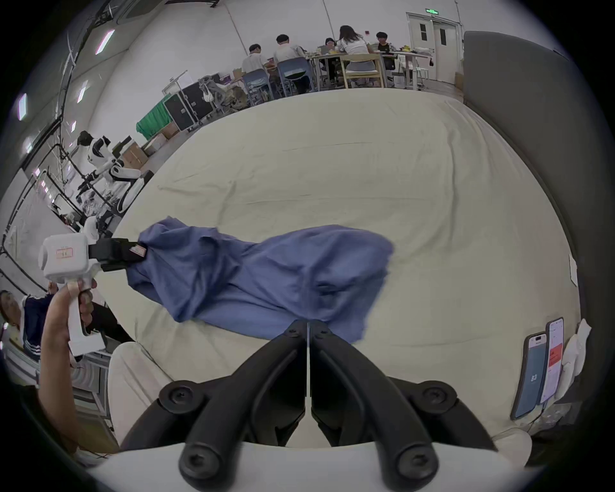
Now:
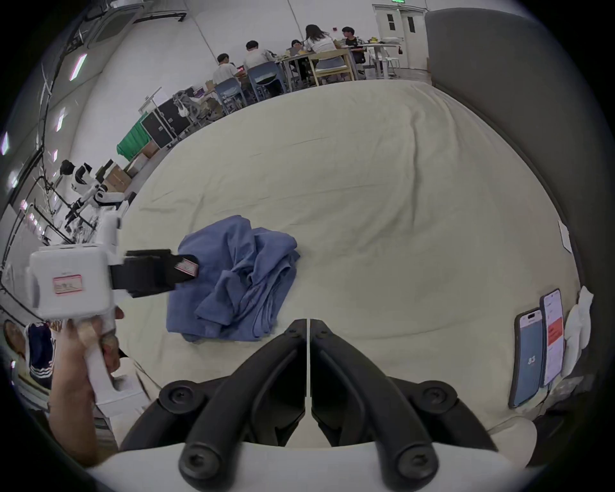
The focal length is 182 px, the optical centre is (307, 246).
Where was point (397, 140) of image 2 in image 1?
[436, 157]
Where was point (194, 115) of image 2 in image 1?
[218, 102]
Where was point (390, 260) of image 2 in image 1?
[429, 274]
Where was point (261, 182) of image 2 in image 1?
[300, 178]
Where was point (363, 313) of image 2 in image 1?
[403, 322]
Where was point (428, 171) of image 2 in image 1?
[464, 193]
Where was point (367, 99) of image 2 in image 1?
[404, 109]
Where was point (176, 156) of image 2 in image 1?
[199, 140]
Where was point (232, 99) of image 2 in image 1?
[258, 90]
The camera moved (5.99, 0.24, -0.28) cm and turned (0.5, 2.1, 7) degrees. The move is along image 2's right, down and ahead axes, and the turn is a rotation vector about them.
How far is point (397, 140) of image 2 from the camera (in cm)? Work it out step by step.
In image 1: (436, 157)
Lens distortion: too large to triangulate
Depth ~ 36.4 cm
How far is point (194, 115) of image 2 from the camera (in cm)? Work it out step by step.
In image 1: (218, 102)
Lens distortion: too large to triangulate
Depth ~ 258.0 cm
